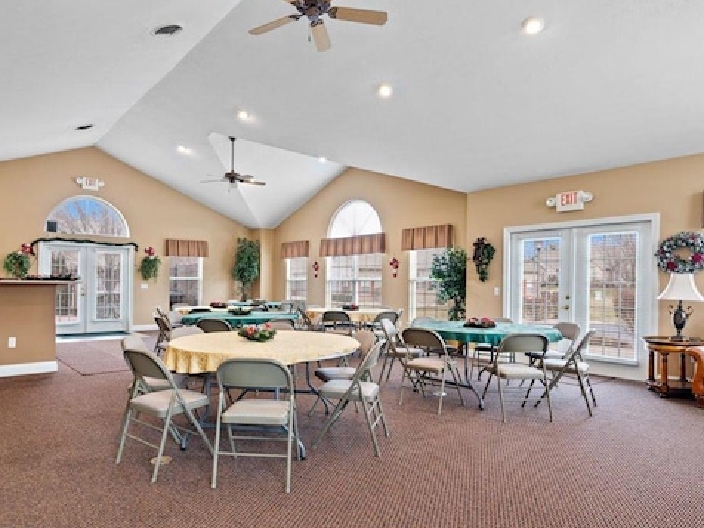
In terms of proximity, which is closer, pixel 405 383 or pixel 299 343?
pixel 299 343

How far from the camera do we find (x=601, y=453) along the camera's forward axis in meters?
3.35

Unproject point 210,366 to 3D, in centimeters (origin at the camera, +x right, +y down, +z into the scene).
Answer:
(-90, 65, 287)

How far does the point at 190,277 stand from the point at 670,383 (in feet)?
31.3

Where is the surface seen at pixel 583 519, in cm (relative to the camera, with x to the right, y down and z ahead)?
(114, 128, 238)

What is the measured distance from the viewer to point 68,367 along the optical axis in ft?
19.2

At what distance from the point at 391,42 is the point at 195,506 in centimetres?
404

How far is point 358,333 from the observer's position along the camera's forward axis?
3.96 meters

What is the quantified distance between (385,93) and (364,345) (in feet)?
9.61

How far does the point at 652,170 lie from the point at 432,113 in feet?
8.76

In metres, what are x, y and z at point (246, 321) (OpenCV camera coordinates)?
(-1.32, 0.72, 5.63)

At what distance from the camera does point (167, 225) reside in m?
10.7

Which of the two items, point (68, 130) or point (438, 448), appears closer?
point (438, 448)

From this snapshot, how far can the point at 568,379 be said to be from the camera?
5953 millimetres

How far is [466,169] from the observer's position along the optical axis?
673 cm

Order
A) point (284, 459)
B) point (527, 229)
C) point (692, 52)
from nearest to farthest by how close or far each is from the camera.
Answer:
point (284, 459), point (692, 52), point (527, 229)

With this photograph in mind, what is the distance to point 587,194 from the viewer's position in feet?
20.3

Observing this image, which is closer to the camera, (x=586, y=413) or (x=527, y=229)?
(x=586, y=413)

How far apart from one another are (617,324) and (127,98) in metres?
7.11

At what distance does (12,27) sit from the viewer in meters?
3.52

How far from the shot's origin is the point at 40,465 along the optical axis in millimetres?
2772

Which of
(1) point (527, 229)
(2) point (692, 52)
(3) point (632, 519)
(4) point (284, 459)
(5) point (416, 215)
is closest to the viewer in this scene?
(3) point (632, 519)

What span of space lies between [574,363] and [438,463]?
2065 mm
